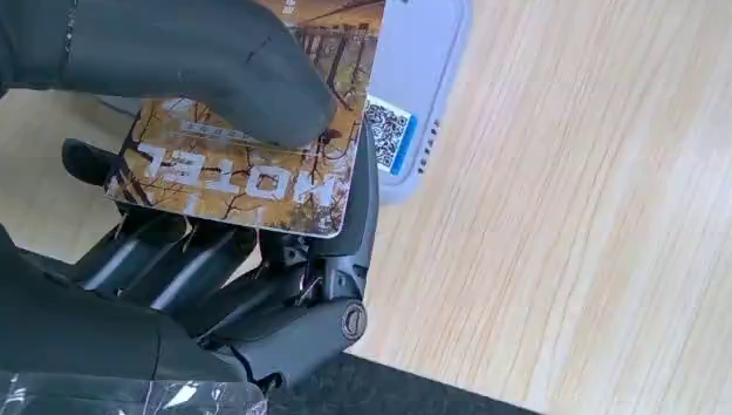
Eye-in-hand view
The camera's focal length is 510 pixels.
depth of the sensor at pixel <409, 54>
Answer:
That's 0.177 m.
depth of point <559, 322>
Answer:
That's 0.248 m.
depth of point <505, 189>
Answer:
That's 0.231 m.
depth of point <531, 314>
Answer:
That's 0.241 m.
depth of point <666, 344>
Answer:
That's 0.276 m.
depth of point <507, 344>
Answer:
That's 0.237 m.
